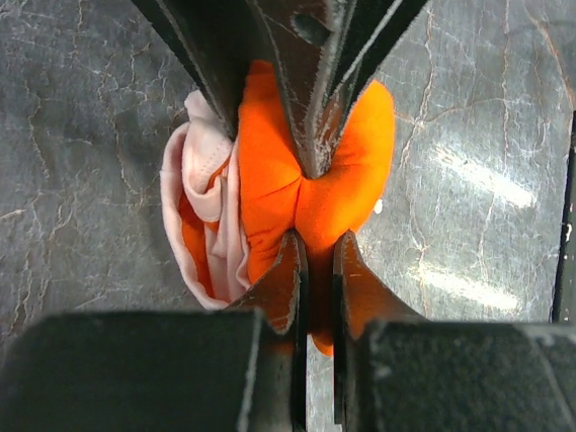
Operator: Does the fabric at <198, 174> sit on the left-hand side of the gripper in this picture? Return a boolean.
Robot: true
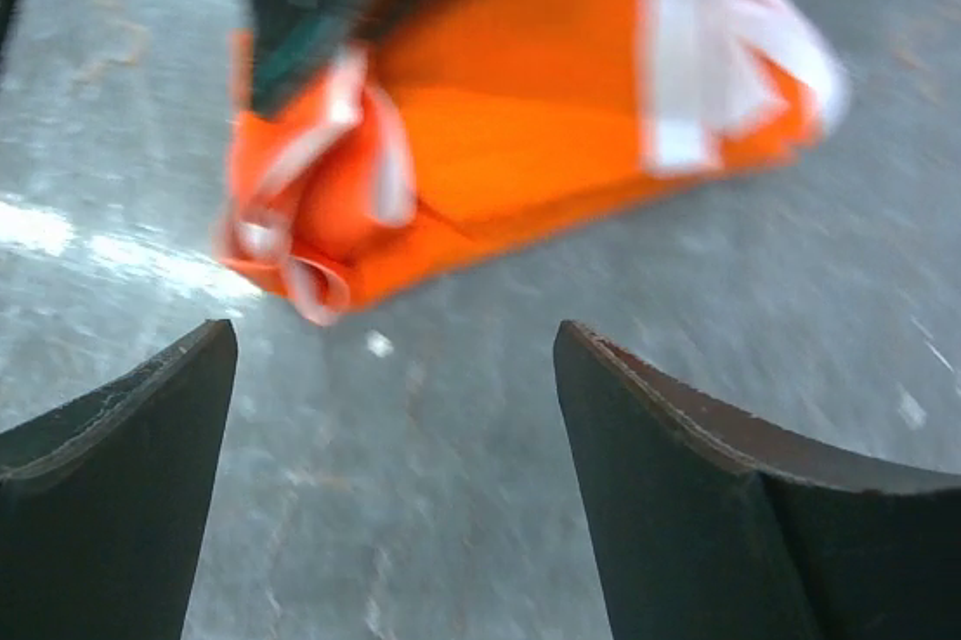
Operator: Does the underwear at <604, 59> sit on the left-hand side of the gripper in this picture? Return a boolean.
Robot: false
